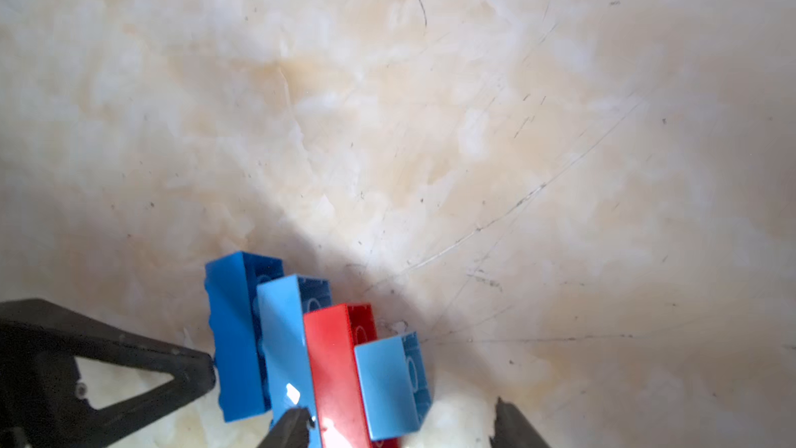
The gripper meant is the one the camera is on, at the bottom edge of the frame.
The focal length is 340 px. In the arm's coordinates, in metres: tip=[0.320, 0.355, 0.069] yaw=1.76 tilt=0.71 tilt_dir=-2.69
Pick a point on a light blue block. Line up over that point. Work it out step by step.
Light blue block: pixel (394, 388)
Spot straight below the gripper: (415, 410)
Gap right in the picture ~ -0.008 m
Gap up in the picture ~ 0.007 m
Picture right, in the arm's axes = (cos(yaw), sin(yaw)) = (cos(1.76), sin(1.76)) = (-0.188, 0.982)
Picture up, in the arm's axes = (-sin(yaw), cos(yaw)) = (-0.982, -0.188)
Move = gap right * picture right + gap up * picture up = -0.008 * (-0.188, 0.982) + 0.007 * (-0.982, -0.188) = (-0.005, -0.009) m
New position = tip + move = (0.320, 0.355) + (-0.005, -0.009) = (0.315, 0.346) m
Length of the move = sqrt((-0.005)**2 + (-0.009)**2) = 0.010 m
Lined up before moving (within 0.02 m)? 0.010 < 0.02, so yes
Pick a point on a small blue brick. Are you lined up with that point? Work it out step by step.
Small blue brick: pixel (236, 274)
Spot straight below the gripper: (415, 410)
Gap right in the picture ~ -0.078 m
Gap up in the picture ~ 0.048 m
Picture right, in the arm's axes = (cos(yaw), sin(yaw)) = (cos(1.76), sin(1.76)) = (-0.188, 0.982)
Picture up, in the arm's axes = (-sin(yaw), cos(yaw)) = (-0.982, -0.188)
Move = gap right * picture right + gap up * picture up = -0.078 * (-0.188, 0.982) + 0.048 * (-0.982, -0.188) = (-0.032, -0.086) m
New position = tip + move = (0.320, 0.355) + (-0.032, -0.086) = (0.288, 0.269) m
Length of the move = sqrt((-0.032)**2 + (-0.086)**2) = 0.092 m
Lined up (within 0.02 m)? 0.092 >= 0.02, so no
